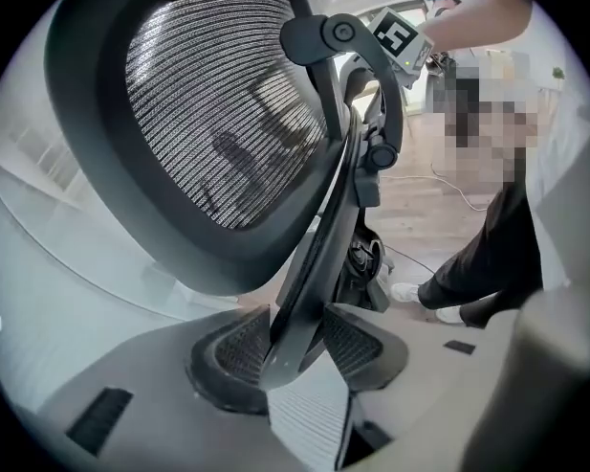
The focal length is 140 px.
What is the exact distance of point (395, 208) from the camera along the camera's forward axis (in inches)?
42.62

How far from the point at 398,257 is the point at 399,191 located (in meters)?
0.657

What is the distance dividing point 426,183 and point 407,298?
1.059m

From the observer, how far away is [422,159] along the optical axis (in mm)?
1134

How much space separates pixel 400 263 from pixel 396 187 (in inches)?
29.98

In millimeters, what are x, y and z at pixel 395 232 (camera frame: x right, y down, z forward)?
(783, -29, 992)

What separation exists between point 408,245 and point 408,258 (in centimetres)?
9.7

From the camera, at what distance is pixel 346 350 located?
0.083 metres

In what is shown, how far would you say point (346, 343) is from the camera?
0.273 ft

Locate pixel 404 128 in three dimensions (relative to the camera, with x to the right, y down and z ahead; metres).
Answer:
(1.559, -1.522, 1.457)

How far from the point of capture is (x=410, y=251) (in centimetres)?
86.3

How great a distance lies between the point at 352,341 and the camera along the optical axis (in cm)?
7.8

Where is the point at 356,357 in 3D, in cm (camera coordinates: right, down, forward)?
(3.9, 7.9, 7.3)

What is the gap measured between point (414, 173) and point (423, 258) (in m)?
0.890

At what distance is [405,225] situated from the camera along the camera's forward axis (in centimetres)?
96.7

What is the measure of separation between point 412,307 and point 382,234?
0.581m

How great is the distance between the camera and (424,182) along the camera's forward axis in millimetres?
1025

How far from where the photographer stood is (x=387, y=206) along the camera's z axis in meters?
1.133
